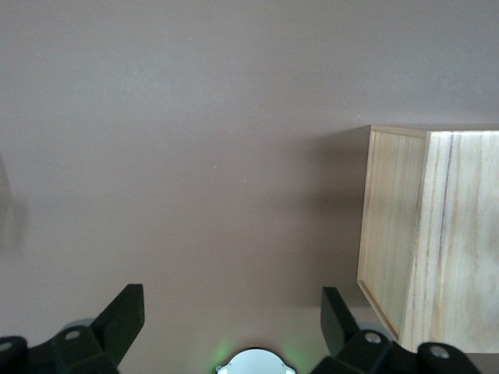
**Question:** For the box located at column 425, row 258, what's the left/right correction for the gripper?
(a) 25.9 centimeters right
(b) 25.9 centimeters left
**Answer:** a

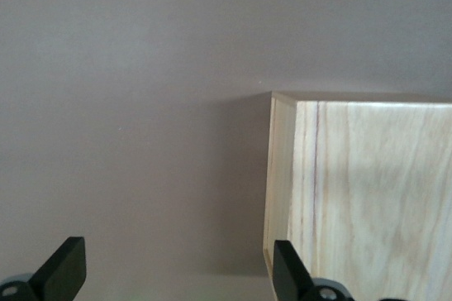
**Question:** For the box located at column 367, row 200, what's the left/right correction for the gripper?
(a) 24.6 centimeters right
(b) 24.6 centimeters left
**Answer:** a

